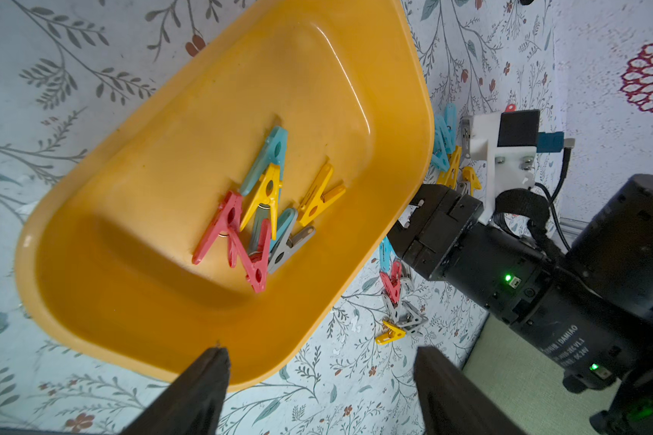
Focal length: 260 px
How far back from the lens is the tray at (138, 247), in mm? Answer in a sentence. The depth is 165 mm.
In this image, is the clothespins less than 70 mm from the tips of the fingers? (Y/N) N.
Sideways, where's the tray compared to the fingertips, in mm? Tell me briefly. Should be 122 mm left.
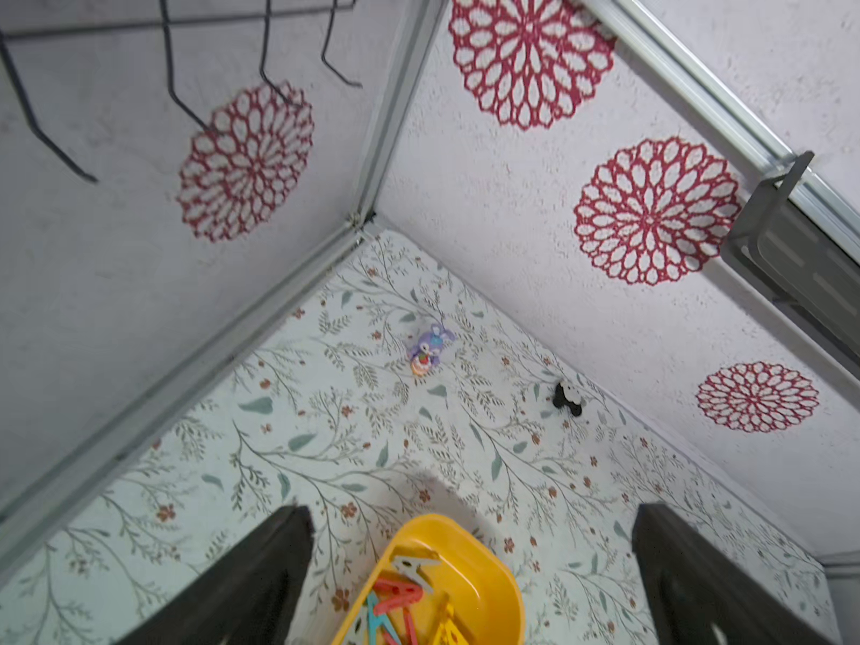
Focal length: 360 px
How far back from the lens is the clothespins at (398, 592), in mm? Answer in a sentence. The depth is 371 mm.
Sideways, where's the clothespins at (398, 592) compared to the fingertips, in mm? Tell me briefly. Should be 85 mm left.
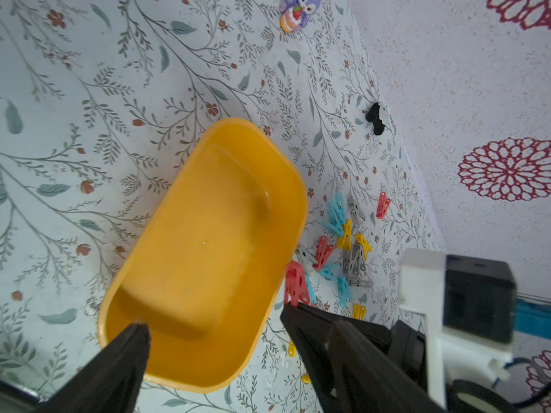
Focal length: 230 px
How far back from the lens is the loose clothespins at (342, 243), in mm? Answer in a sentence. The depth is 433 mm.
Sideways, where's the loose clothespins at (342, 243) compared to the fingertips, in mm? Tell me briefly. Should be 184 mm right.
